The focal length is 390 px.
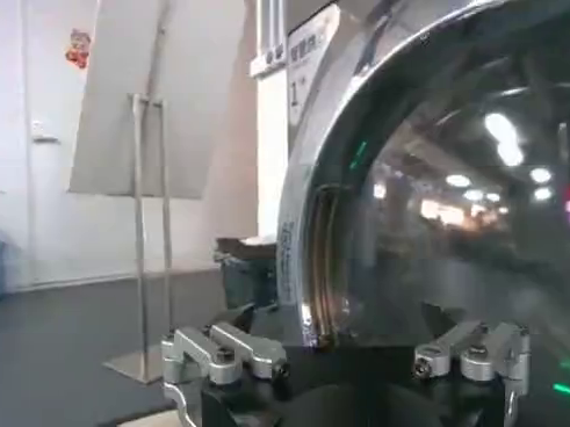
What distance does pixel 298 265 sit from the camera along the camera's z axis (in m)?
0.46

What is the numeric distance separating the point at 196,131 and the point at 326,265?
4.410 feet

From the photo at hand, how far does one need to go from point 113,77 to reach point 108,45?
9.8 cm

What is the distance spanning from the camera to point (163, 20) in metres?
1.44

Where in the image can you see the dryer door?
(504, 208)

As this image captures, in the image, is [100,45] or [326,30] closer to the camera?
[326,30]

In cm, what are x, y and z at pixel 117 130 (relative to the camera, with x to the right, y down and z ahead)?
(-59.1, -29.5, 143.6)

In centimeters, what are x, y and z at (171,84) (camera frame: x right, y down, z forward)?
(-43.3, -49.7, 153.4)

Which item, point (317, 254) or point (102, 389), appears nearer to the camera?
point (317, 254)

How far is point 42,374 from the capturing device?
1.57 metres

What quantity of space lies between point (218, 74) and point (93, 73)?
1.680 feet

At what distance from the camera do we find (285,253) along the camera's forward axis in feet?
1.56

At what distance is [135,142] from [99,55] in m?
0.30

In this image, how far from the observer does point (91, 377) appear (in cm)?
152.9

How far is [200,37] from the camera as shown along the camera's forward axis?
1563 mm

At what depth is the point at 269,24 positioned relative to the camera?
2.05m

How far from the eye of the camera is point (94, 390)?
1.41 metres
